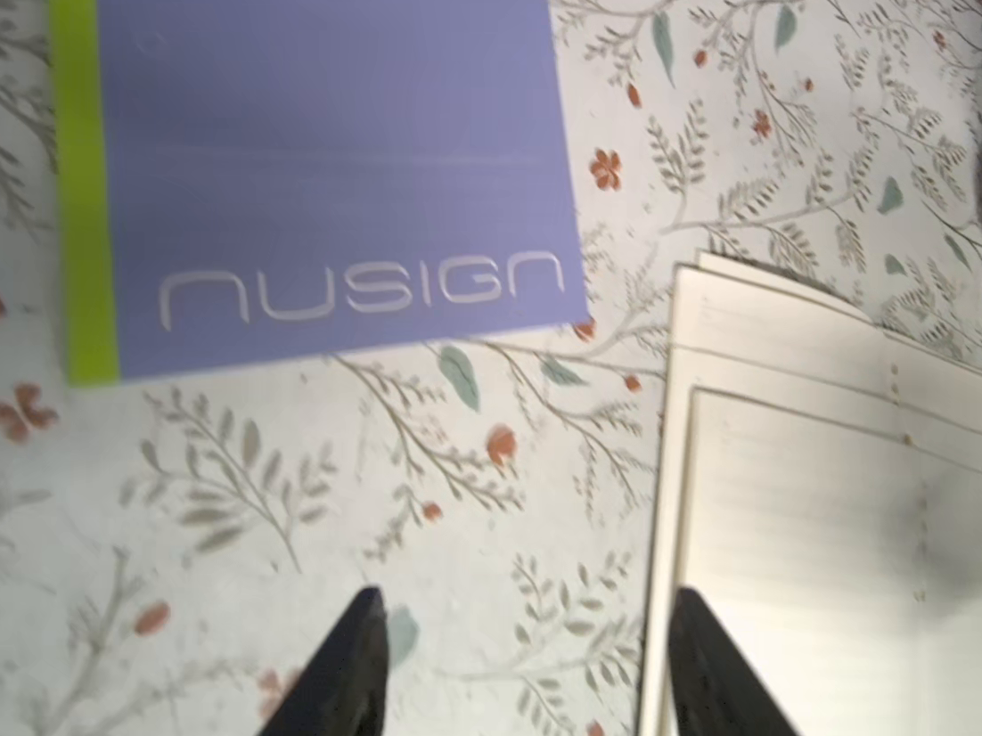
> After a horizontal flip of this photo, the notebook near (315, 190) would be on which side of the gripper: right or left?
right
> Pushing the notebook leftward: does that bring it nearer the image centre?
no
